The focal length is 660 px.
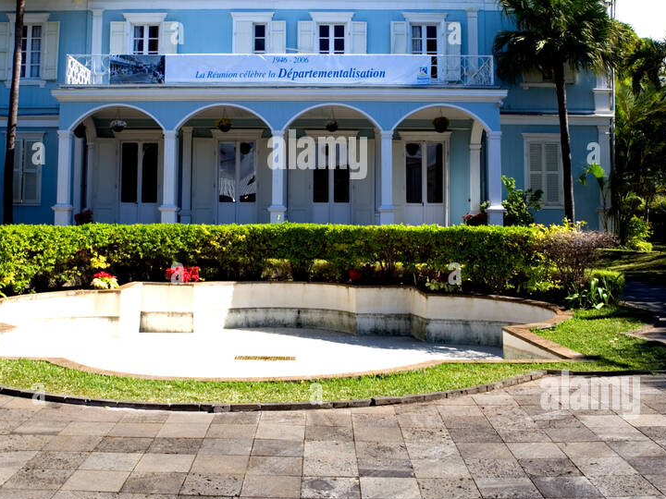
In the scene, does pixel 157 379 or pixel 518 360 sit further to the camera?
pixel 518 360

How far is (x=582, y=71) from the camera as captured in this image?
20.3 m

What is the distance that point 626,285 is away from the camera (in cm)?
1645

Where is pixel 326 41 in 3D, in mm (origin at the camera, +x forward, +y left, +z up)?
(20201, 189, 6539)

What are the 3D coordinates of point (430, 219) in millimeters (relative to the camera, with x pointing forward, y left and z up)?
(19893, -2926, 932)

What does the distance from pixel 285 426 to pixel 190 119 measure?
15.7 m

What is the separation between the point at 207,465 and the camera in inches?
178

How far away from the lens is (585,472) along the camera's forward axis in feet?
14.6

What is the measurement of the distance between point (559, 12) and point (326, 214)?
879 cm

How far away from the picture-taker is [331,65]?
17321mm

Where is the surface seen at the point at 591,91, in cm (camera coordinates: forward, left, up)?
(2084, -821, 506)

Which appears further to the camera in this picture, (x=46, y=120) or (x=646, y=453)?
(x=46, y=120)

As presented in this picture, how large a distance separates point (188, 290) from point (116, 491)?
859 centimetres

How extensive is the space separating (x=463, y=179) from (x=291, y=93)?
6.15 m

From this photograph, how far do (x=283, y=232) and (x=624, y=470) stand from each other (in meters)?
9.43

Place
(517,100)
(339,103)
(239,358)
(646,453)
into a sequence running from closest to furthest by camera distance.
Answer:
(646,453), (239,358), (339,103), (517,100)

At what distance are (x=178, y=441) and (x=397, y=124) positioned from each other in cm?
1370

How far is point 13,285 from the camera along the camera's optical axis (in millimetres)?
11508

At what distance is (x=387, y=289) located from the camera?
41.0 ft

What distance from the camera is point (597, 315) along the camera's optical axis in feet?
33.9

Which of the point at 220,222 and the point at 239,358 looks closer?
the point at 239,358

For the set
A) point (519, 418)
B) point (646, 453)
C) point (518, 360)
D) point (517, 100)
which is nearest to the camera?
point (646, 453)

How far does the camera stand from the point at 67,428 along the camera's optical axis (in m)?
5.23
